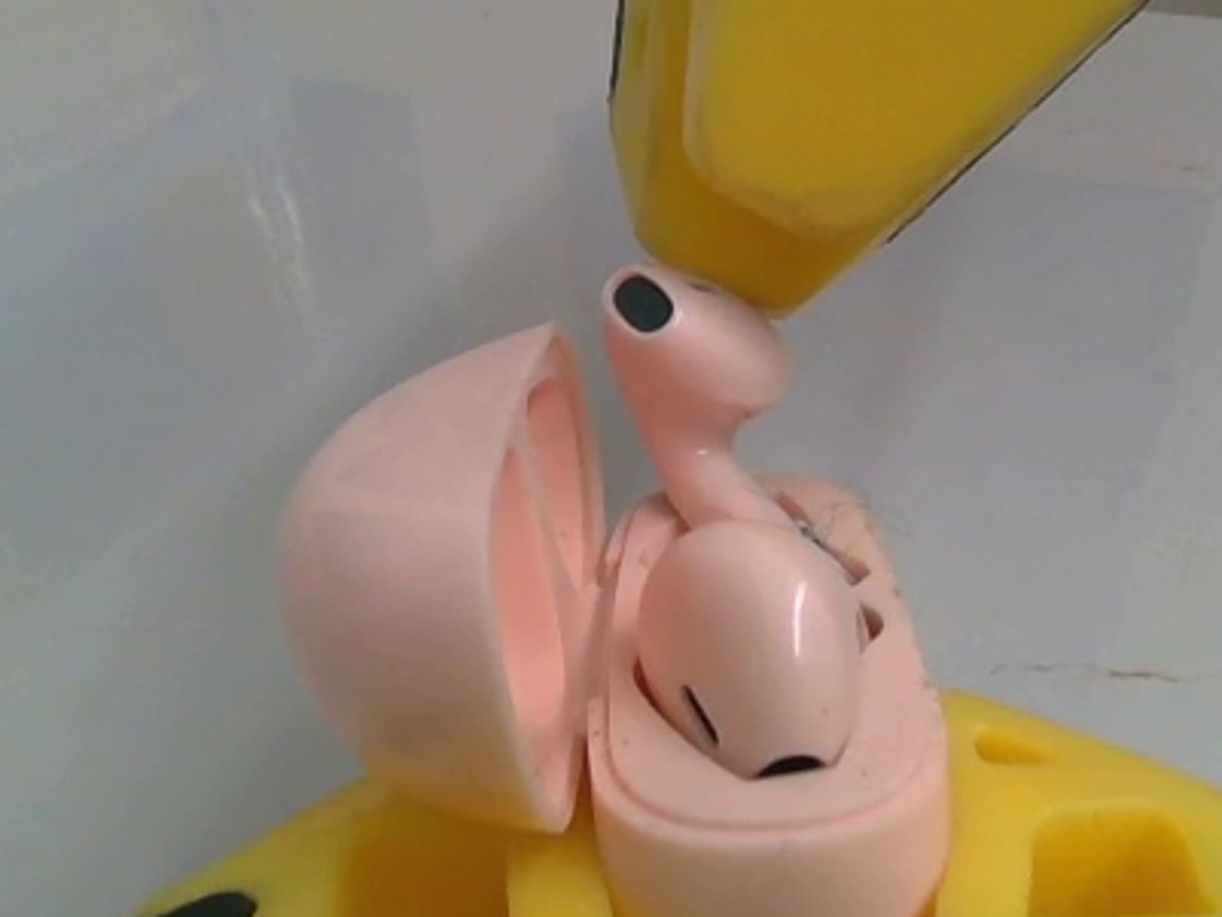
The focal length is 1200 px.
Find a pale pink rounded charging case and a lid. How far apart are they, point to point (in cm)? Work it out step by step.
Pale pink rounded charging case: at (458, 592), depth ≈ 6.1 cm
Lid: at (443, 522), depth ≈ 6.2 cm
Gap across the image ≈ 0.3 cm
Depth gap = 6.2 − 6.1 = 0.1 cm
Straight-line distance = √(gap across the image² + depth gap²) = √(0.3² + 0.1²) = 0.3 cm
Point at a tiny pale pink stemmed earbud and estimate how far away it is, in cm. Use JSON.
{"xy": [748, 613], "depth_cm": 6.6}
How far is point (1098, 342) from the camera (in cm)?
34.6
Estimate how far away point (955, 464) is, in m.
0.301
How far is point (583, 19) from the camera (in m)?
0.583
